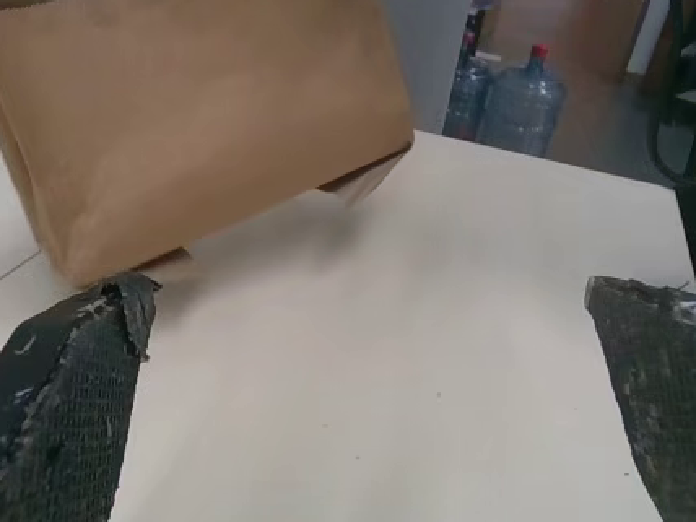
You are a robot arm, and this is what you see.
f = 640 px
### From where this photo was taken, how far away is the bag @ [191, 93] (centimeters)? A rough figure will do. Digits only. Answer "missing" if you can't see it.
29

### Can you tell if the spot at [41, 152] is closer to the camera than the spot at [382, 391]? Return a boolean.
True

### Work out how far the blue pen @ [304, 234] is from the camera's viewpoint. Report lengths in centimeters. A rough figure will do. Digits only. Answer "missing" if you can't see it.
missing

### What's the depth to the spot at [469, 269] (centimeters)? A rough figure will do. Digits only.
40

